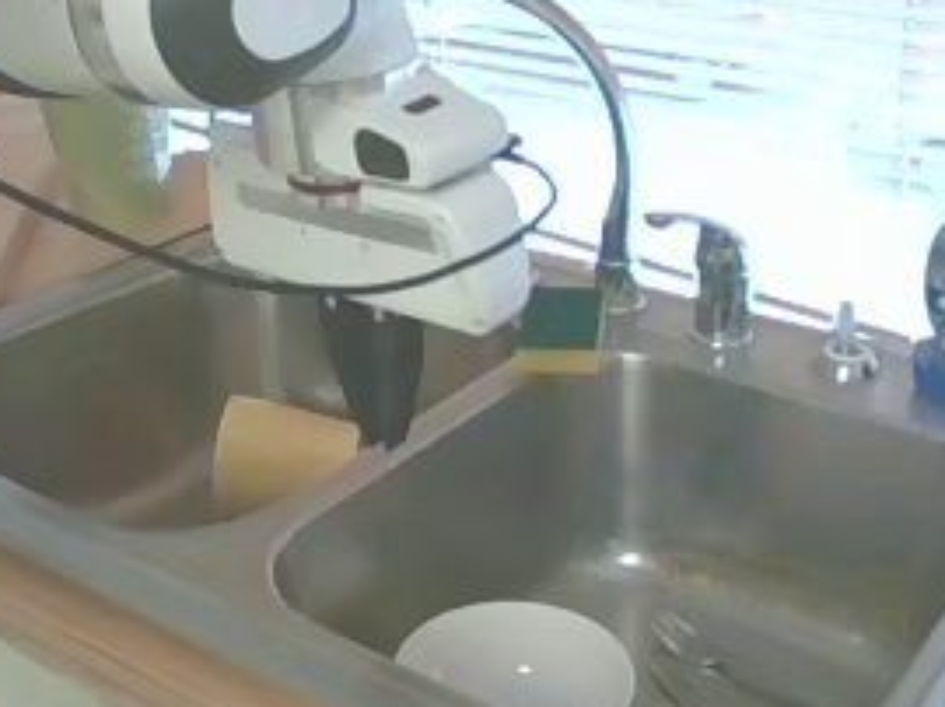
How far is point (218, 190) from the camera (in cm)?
75.6
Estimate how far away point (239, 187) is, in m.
0.747
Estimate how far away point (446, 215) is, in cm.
64.4
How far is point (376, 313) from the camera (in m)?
0.727
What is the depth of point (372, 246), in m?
0.695
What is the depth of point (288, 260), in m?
0.743
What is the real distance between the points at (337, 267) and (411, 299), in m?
0.052
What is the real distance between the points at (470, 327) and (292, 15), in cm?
17.7
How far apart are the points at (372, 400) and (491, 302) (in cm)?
14.3
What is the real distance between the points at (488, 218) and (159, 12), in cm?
18.4
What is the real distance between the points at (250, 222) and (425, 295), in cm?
12.8
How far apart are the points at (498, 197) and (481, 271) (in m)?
0.038
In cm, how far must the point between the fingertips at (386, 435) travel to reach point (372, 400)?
2.2
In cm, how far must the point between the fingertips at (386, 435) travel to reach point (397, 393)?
4.5
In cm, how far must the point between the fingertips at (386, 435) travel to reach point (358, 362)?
4.9
